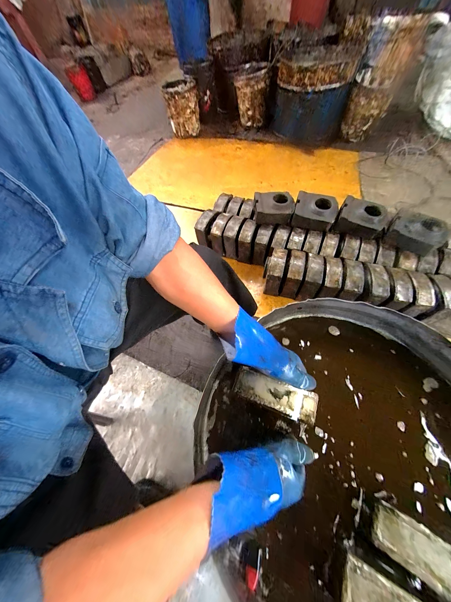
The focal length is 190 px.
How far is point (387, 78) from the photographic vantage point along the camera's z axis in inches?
63.65

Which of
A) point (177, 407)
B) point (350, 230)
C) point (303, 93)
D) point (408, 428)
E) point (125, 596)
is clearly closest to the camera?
point (125, 596)

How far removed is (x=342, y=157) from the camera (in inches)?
59.66

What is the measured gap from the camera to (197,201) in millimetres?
1466

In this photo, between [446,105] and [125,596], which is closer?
[125,596]

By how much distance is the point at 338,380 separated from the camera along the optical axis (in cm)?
47.0

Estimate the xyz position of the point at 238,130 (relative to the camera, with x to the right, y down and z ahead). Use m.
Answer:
(0.145, -1.851, 2.123)

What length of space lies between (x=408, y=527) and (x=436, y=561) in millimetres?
35

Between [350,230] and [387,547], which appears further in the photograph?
[350,230]

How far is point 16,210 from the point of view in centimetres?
14.7

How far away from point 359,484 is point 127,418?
721 millimetres

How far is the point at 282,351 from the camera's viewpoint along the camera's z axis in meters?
0.35

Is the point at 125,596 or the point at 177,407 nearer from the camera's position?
the point at 125,596

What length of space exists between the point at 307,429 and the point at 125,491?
355 mm

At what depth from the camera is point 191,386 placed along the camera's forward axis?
76.1cm

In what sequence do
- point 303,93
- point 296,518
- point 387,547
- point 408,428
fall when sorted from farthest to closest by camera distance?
1. point 303,93
2. point 408,428
3. point 296,518
4. point 387,547

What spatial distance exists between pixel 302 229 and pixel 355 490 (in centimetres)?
92.8

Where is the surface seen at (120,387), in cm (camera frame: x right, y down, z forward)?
(-42.2, 35.1, 78.6)

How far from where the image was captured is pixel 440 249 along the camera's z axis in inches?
31.76

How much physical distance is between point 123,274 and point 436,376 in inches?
26.61

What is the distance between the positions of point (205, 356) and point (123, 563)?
2.083 feet

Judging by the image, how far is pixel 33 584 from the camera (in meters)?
0.16

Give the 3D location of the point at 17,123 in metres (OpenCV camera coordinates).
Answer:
(-0.165, -0.140, 0.154)
